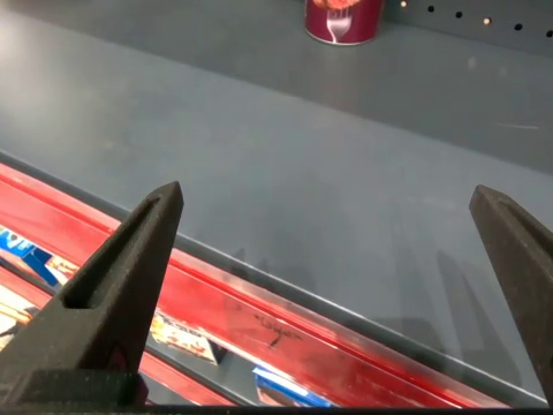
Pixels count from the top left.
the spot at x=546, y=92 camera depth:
26.2 cm.
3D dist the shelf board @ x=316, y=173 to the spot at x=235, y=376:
40.2 cm.
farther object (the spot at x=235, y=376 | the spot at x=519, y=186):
The spot at x=235, y=376.
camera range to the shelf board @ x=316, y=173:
22.6 cm.
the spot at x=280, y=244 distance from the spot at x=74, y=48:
26.3 cm.
